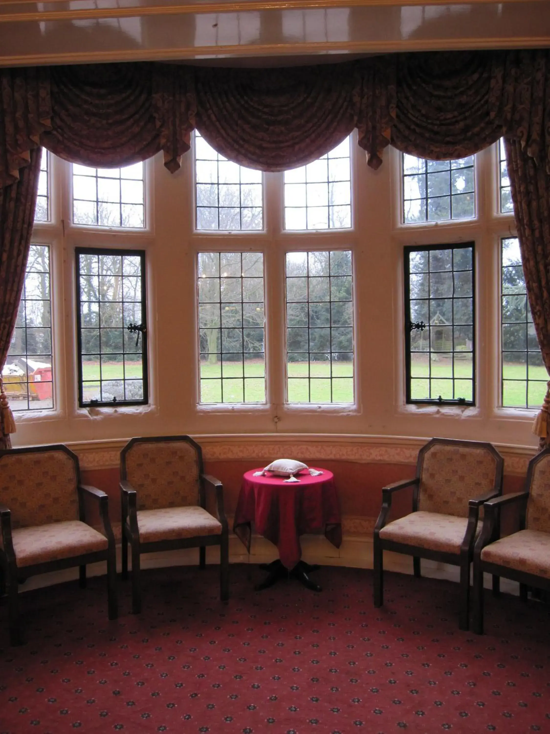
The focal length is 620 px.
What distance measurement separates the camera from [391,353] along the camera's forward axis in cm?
473

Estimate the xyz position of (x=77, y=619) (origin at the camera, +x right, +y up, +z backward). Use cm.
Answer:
(-122, -155, -384)

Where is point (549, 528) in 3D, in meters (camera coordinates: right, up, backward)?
(1.69, -0.99, -3.82)

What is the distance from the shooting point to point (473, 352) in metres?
4.60

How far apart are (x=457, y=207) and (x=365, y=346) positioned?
1.23m

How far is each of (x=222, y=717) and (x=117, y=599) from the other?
4.20 feet

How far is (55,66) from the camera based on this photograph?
4.29 meters

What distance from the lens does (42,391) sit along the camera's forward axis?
468cm

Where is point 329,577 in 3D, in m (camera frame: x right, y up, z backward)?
(0.40, -1.52, -4.49)

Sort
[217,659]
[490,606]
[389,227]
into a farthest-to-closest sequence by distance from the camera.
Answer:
[389,227], [490,606], [217,659]

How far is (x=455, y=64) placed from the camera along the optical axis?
4262 mm

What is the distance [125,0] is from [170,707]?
11.7 feet

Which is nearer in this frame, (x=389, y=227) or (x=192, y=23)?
(x=192, y=23)

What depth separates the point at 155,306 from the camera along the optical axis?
15.8ft

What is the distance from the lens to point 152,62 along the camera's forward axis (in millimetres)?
4434

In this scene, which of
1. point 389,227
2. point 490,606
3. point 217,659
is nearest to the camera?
point 217,659

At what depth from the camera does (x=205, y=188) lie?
4973 millimetres

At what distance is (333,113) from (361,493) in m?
2.81

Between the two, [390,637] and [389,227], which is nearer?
[390,637]

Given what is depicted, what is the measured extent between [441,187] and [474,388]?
1528mm

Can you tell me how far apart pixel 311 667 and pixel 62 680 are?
1259mm

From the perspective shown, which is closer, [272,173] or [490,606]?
[490,606]

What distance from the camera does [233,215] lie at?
5.01 metres
